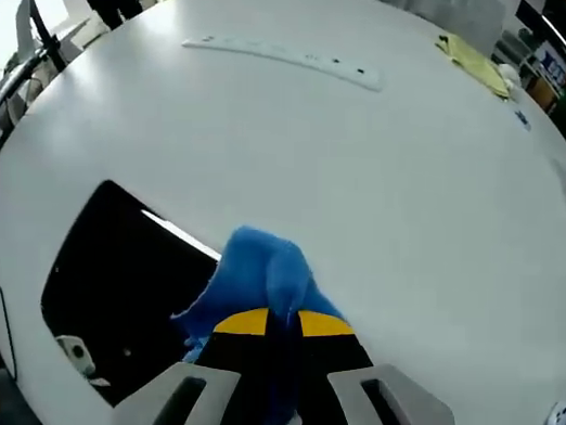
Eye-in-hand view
Say whether pixel (444, 184) is located less than 43 centimeters from the camera that shot this. Answer in JSON. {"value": true}
Does pixel (100, 105) sit beyond the 9 centimeters mark from the camera? Answer in JSON. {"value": true}
From the camera's point of view, is pixel (416, 183) more than 40 centimeters away? Answer in JSON. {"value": false}
What is the true 3D distance from pixel (446, 259) to pixel (100, 105) (cm)? Answer in JSON. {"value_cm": 43.4}
Compare pixel (374, 196) with pixel (149, 59): which one is closer to the camera? Answer in JSON. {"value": "pixel (374, 196)"}
How far away does pixel (450, 296) sit from the point where this was shot (cm)? Answer in JSON. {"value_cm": 13.9}
